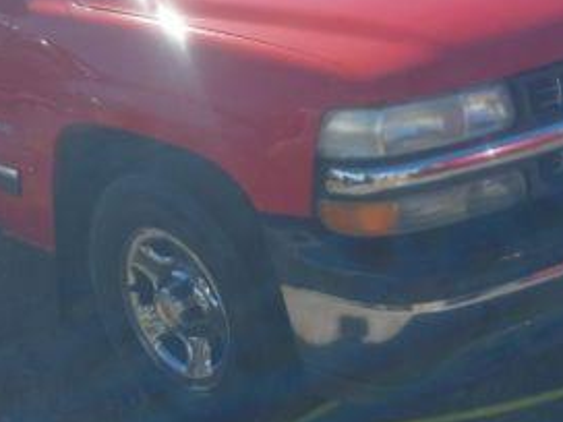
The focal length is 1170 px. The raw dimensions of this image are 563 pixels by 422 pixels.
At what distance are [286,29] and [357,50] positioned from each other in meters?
0.23

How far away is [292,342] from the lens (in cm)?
317

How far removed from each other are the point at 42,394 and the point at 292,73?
1.78 meters

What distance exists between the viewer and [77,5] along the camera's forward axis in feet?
11.3

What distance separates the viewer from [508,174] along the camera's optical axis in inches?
112

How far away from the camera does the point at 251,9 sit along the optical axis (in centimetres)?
307

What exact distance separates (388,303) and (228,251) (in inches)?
20.8

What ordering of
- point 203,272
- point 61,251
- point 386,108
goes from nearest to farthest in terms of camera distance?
1. point 386,108
2. point 203,272
3. point 61,251

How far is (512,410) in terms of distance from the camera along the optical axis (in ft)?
11.5

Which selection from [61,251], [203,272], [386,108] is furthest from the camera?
[61,251]

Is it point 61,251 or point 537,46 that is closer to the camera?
point 537,46

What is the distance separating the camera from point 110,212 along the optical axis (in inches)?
137

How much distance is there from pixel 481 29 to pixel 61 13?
4.28ft

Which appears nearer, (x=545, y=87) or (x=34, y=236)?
(x=545, y=87)

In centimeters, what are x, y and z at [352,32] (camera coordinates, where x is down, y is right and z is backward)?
(-45, 18, -289)

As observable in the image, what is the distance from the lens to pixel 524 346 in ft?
9.69

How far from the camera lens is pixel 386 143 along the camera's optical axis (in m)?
2.75

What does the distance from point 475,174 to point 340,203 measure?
1.08ft

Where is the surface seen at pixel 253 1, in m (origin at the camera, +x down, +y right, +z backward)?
(-0.57, -0.07, -3.11)

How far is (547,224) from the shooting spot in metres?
2.91

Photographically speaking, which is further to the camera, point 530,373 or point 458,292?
point 530,373

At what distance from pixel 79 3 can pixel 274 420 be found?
1410mm

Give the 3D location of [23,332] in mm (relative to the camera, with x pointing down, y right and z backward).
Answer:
(471, -1004, -4538)
